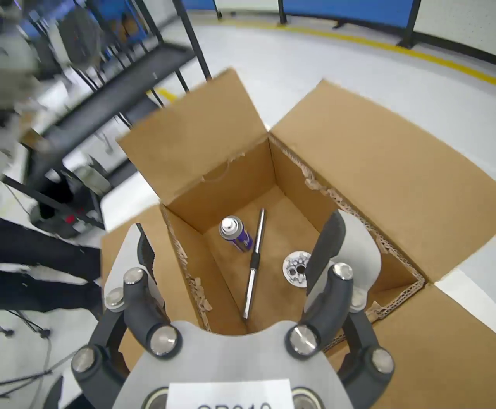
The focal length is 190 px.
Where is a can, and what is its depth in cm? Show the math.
Position in the image: (231, 227)
Opposite edges: (231, 242), (243, 224)
Size in pixels = √((243 − 231)² + (242 − 224)²) = 22 px
True size ≈ 3.7 cm
Distance from the camera = focal length × true size / size in pixels = 190 × 3.7 / 22 = 32.0 cm
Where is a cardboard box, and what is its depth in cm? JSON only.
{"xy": [207, 153], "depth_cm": 32.5}
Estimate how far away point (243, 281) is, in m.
0.379
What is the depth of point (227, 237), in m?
0.326
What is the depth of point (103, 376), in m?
0.061
